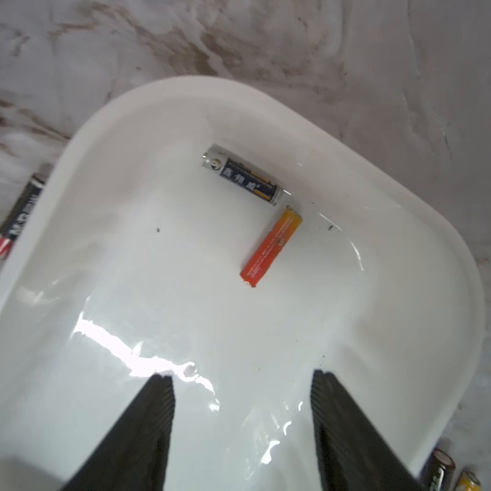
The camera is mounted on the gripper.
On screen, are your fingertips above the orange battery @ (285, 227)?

no

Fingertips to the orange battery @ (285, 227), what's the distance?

roughly 85 millimetres

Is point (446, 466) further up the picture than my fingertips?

no

